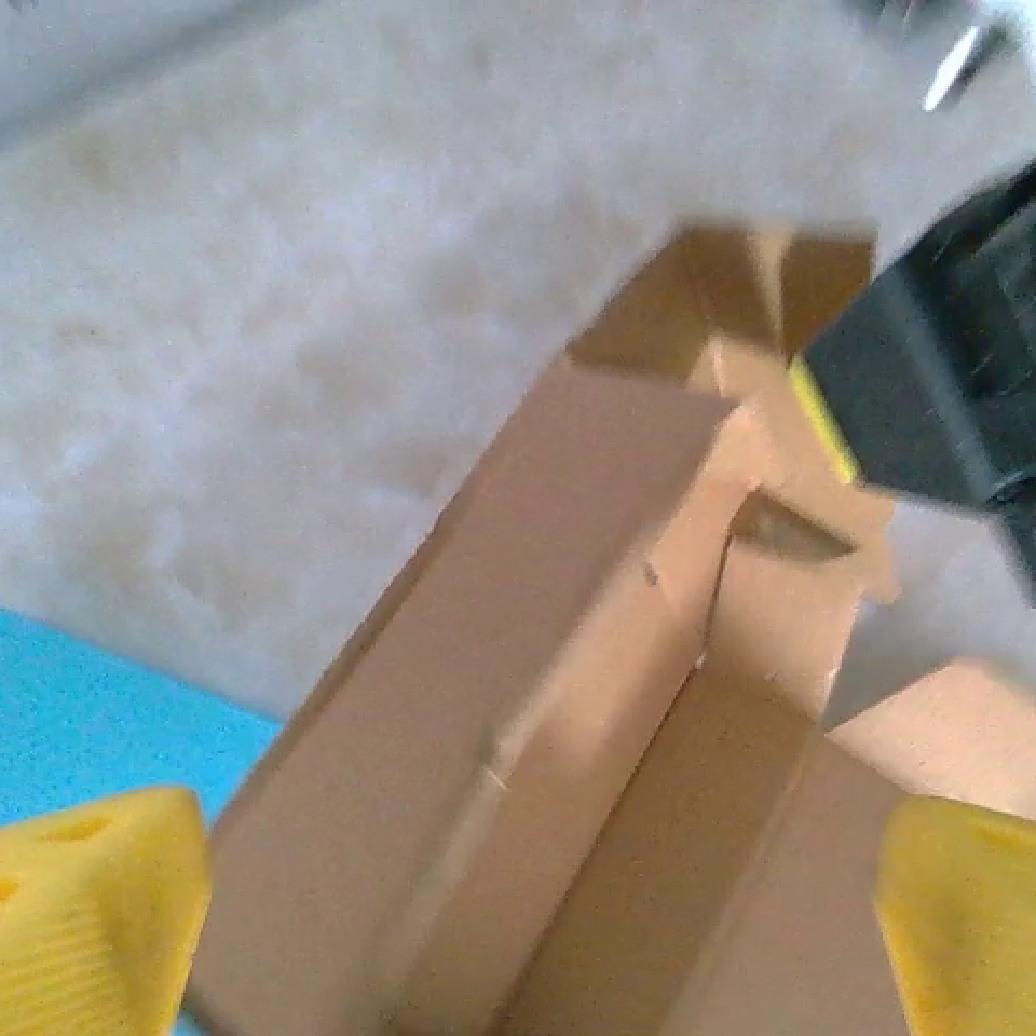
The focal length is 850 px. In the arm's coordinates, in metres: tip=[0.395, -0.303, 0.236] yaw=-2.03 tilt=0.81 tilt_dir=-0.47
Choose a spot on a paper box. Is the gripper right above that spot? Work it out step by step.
Paper box: at (506, 713)
Spot straight below the gripper: (537, 835)
Gap right in the picture: about -0.006 m
Gap up in the picture: about 0.021 m
Picture right, in the arm's axes = (cos(yaw), sin(yaw)) = (cos(-2.03), sin(-2.03)) = (-0.443, -0.896)
Picture up, in the arm's axes = (-sin(yaw), cos(yaw)) = (0.896, -0.443)
Move = gap right * picture right + gap up * picture up = -0.006 * (-0.443, -0.896) + 0.021 * (0.896, -0.443) = (0.021, -0.004) m
Target = tip + move = (0.395, -0.303) + (0.021, -0.004) = (0.416, -0.307) m
Distance to move = sqrt(0.021^2 + (-0.004)^2) = 0.021 m
Lined up (within 0.02 m)? 0.021 >= 0.02, so no
